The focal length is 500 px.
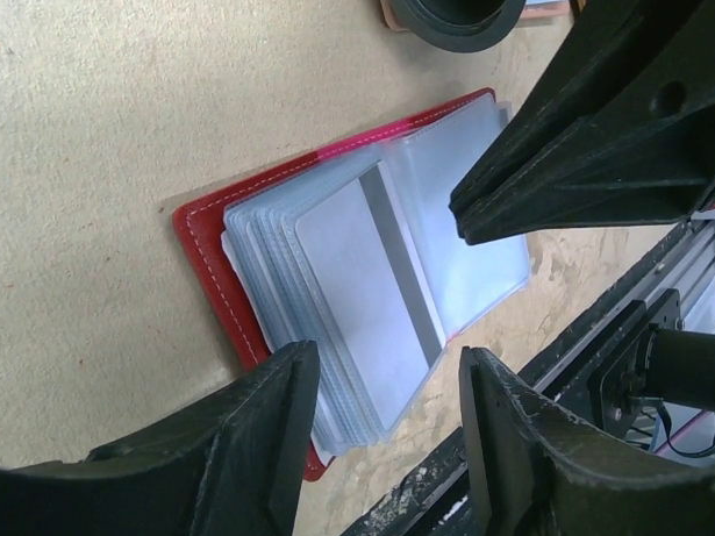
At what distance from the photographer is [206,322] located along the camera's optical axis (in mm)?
162

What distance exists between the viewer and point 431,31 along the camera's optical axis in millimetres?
180

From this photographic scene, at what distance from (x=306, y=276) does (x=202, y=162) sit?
0.154ft

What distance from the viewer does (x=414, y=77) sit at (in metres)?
0.22

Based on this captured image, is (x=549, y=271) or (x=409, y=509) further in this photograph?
(x=549, y=271)

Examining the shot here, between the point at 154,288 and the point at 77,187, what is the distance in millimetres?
33

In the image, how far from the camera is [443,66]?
0.23 m

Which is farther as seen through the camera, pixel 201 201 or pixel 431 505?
pixel 431 505

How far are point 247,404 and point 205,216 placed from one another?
0.239ft

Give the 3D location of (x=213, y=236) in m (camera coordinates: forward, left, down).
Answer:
(0.154, 0.042, -0.009)

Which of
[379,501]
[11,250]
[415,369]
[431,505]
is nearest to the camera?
[11,250]

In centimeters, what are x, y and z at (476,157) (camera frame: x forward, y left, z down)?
(20.8, -5.0, -4.7)

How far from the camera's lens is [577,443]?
0.241 ft

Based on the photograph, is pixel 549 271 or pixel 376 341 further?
pixel 549 271

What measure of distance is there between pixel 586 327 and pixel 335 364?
258 millimetres

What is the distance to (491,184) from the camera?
172mm

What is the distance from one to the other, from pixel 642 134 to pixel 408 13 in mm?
97

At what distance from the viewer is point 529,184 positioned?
155 millimetres

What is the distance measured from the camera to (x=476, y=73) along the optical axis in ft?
0.81

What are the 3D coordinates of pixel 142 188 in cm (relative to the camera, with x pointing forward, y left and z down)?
(14.8, 6.0, -2.2)

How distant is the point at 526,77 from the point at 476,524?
0.822 feet

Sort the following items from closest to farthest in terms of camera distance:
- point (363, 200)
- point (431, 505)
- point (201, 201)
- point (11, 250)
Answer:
point (11, 250) → point (201, 201) → point (363, 200) → point (431, 505)

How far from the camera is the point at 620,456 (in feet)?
0.21
